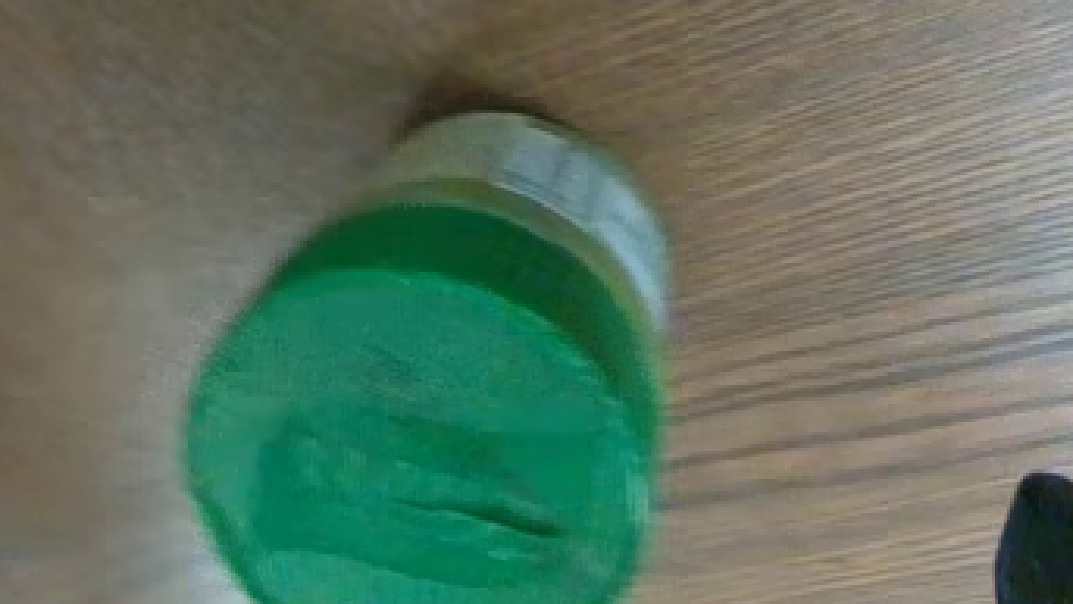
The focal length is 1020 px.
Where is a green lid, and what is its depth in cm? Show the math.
Location: (420, 408)
Opposite edges: (189, 442), (652, 442)
Span in the image = 652 - 189 = 463 px
Actual span ≈ 6.2 cm
Depth = focal length · actual span / span in the image = 1020 · 6.2 / 463 = 13.7 cm
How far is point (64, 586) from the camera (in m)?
0.265
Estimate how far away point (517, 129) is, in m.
0.187
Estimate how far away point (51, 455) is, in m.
0.253
